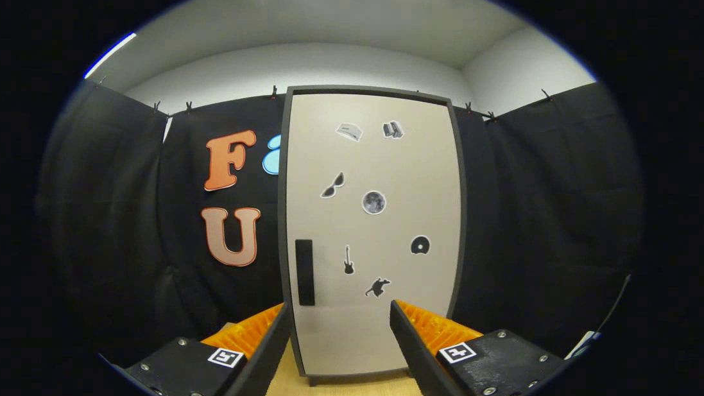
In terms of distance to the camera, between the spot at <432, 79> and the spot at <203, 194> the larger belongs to the spot at <432, 79>.
